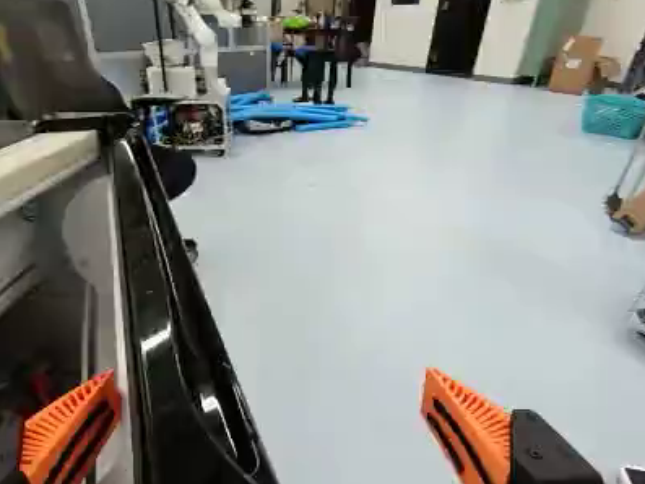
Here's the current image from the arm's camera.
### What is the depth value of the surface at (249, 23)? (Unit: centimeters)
298 cm

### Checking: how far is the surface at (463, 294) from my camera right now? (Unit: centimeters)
164 cm

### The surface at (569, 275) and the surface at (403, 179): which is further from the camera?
the surface at (403, 179)

